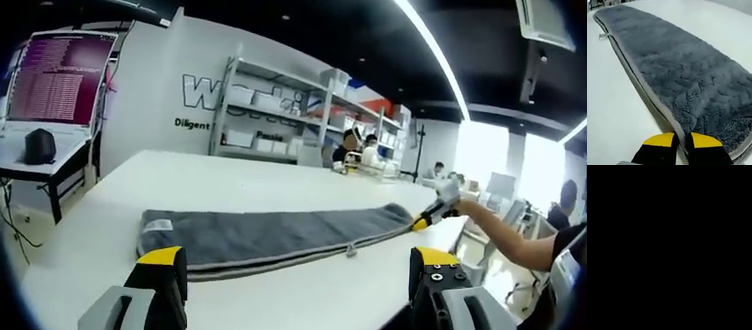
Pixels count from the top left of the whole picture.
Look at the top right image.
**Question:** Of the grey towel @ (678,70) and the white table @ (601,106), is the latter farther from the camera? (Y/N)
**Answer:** N

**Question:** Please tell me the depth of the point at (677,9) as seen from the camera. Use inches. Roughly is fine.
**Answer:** Around 21in

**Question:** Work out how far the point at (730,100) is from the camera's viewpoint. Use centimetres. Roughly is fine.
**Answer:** Around 14cm

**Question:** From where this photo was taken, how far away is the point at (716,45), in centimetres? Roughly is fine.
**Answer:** Around 28cm

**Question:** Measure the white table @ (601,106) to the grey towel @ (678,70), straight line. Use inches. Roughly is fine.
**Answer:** Around 5in

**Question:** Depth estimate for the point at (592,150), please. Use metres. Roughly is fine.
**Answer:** Around 0.10m

